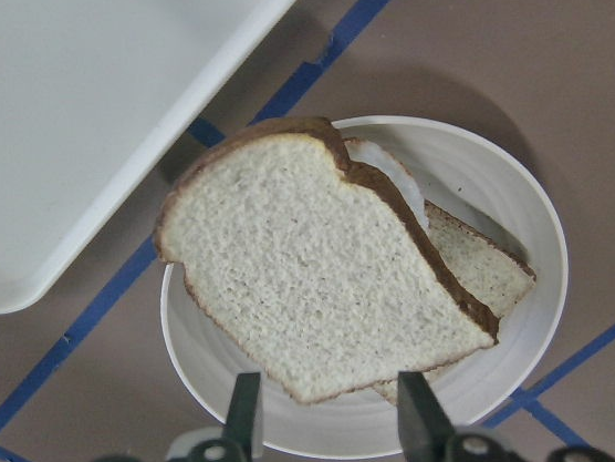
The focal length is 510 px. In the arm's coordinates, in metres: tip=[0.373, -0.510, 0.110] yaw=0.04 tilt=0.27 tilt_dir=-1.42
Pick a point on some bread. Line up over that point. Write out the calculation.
Bread: at (304, 252)
Where the gripper would land: (314, 301)
Error right in the picture ≈ -0.003 m
Error up in the picture ≈ 0.024 m
Picture right, in the arm's axes = (cos(yaw), sin(yaw)) = (cos(0.04), sin(0.04)) = (0.999, 0.040)
Picture up, in the arm's axes = (-sin(yaw), cos(yaw)) = (-0.040, 0.999)
Move = error right × picture right + error up × picture up = -0.003 × (0.999, 0.040) + 0.024 × (-0.040, 0.999) = (-0.004, 0.024) m
Target = tip + move = (0.373, -0.510) + (-0.004, 0.024) = (0.369, -0.486) m
Length of the move = √((-0.004)² + 0.024²) = 0.024 m
Already lined up (within 0.02 m)? 0.024 ≥ 0.02, so no
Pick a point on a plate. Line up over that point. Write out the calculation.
Plate: at (461, 172)
Where the gripper would land: (314, 301)
Error right in the picture ≈ 0.073 m
Error up in the picture ≈ 0.041 m
Picture right, in the arm's axes = (cos(yaw), sin(yaw)) = (cos(0.04), sin(0.04)) = (0.999, 0.040)
Picture up, in the arm's axes = (-sin(yaw), cos(yaw)) = (-0.040, 0.999)
Move = error right × picture right + error up × picture up = 0.073 × (0.999, 0.040) + 0.041 × (-0.040, 0.999) = (0.071, 0.044) m
Target = tip + move = (0.373, -0.510) + (0.071, 0.044) = (0.444, -0.466) m
Length of the move = √(0.071² + 0.044²) = 0.084 m
Already lined up (within 0.02 m)? 0.084 ≥ 0.02, so no
